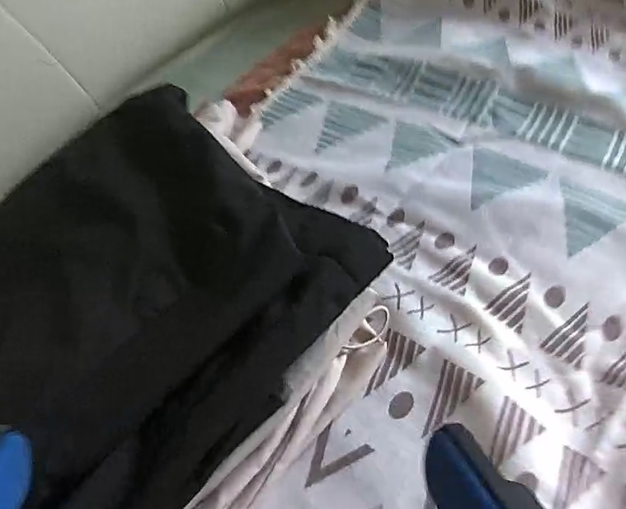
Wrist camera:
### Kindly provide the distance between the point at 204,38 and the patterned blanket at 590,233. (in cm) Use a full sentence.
The straight-line distance between the point at 204,38 and the patterned blanket at 590,233 is 55.9 cm.

